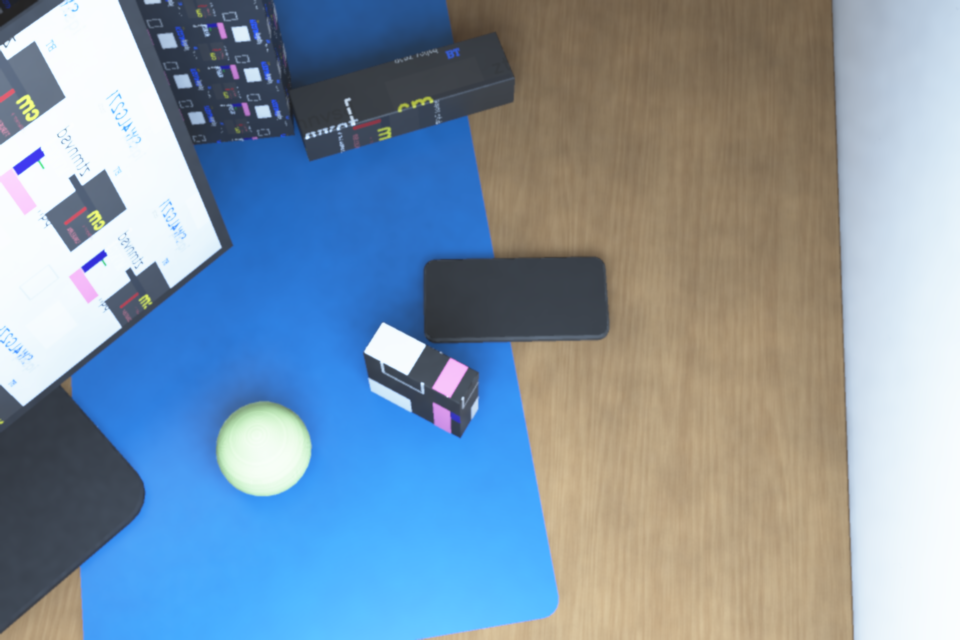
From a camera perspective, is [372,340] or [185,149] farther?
[372,340]

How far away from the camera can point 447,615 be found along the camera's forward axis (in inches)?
34.60

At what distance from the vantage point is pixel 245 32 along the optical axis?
0.888 metres

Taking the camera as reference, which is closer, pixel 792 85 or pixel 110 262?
pixel 110 262

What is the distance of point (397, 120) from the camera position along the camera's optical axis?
3.286ft

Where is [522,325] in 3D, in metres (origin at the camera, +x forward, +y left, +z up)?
(0.953, -0.032, -0.004)

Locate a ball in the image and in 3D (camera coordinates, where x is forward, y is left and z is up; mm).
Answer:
(263, 448), at (856, 148, -88)

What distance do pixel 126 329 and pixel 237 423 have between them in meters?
0.101

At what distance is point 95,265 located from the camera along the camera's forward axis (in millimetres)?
779

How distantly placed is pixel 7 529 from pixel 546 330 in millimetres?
415

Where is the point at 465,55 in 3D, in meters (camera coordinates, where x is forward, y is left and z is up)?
(1.010, 0.012, 0.213)

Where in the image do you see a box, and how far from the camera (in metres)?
[422, 379], 0.858 metres

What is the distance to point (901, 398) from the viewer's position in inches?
32.31

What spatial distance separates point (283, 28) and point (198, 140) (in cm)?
12.9

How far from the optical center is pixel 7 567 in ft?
2.883

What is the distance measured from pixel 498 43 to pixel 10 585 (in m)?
0.552

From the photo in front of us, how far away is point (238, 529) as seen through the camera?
900mm

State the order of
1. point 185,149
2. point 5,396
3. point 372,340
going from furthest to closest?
point 372,340, point 5,396, point 185,149

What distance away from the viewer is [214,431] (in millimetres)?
928
